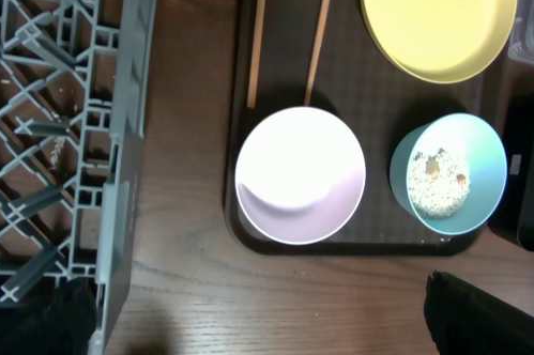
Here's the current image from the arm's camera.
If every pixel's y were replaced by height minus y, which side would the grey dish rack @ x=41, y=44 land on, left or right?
left
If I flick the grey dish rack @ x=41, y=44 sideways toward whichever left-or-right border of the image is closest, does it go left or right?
left
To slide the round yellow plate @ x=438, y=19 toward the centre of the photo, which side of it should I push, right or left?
right
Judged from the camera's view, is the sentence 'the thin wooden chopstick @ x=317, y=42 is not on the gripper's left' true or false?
true
